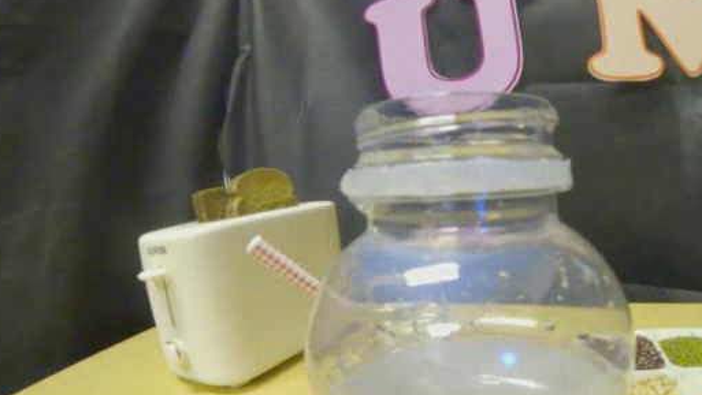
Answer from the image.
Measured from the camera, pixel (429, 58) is 76.9cm away.
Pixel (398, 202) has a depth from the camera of 7.8cm.
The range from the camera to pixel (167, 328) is 39.1cm.
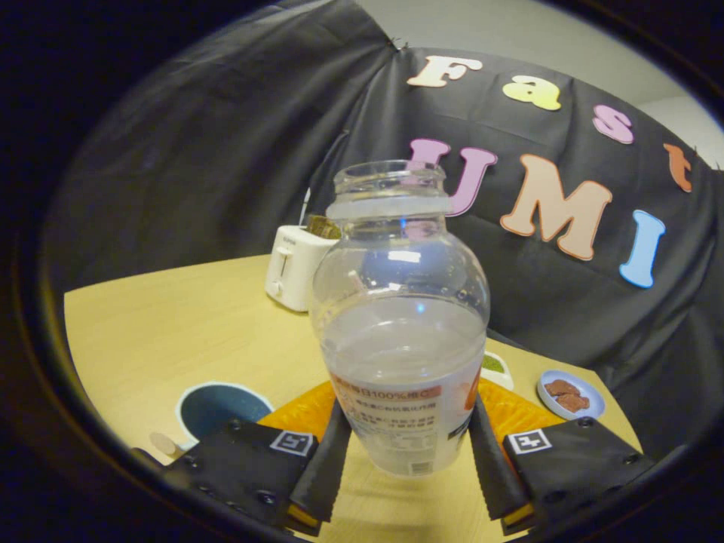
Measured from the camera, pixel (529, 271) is 63.4cm away.
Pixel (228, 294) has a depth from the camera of 47.7cm.
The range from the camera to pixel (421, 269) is 7.3cm.
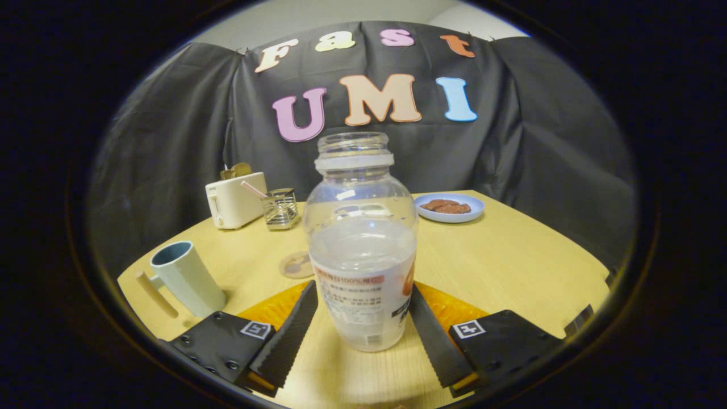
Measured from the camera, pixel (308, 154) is 82.7cm away.
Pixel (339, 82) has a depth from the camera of 68.9cm.
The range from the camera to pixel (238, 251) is 32.6cm.
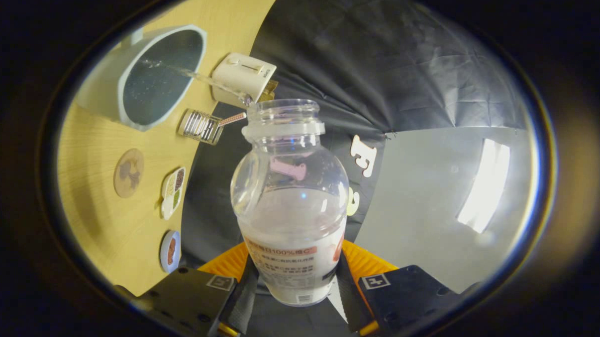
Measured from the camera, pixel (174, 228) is 40.9cm away.
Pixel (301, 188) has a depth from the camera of 7.2cm.
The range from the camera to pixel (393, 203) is 137.9cm.
